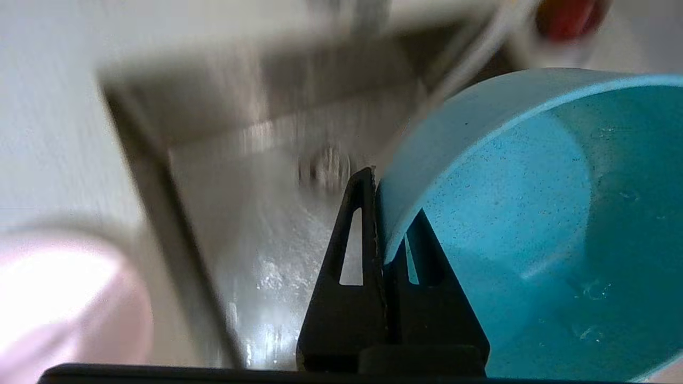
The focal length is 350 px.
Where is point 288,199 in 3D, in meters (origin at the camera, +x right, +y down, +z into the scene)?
(-0.082, 0.000, 0.541)

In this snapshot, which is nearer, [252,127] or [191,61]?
[191,61]

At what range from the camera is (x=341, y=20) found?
0.394 metres

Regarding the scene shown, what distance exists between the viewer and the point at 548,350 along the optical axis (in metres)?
0.147

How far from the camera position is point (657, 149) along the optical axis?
0.124m

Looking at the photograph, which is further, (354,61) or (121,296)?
(354,61)

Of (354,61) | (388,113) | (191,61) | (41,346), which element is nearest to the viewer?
(41,346)

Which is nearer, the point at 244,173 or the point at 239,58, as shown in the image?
the point at 239,58

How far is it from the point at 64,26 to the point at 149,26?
0.220 ft

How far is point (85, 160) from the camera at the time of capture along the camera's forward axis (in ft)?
0.932

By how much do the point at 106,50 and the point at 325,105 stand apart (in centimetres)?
30.2

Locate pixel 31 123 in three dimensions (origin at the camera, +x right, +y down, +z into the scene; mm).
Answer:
(-250, -61, 278)

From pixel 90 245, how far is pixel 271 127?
324mm

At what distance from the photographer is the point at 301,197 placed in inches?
21.58

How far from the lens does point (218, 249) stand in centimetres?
49.1

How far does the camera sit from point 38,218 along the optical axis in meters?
0.262

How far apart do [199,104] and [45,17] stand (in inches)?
5.99

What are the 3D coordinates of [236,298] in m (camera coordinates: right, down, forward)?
(-0.145, 0.138, 0.482)

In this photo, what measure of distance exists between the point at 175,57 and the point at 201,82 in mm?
49

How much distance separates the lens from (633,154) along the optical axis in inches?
5.17

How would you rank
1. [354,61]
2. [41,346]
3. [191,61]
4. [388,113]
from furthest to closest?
[388,113] > [354,61] > [191,61] > [41,346]

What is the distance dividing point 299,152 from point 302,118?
5.5 cm

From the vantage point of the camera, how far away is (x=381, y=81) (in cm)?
54.5
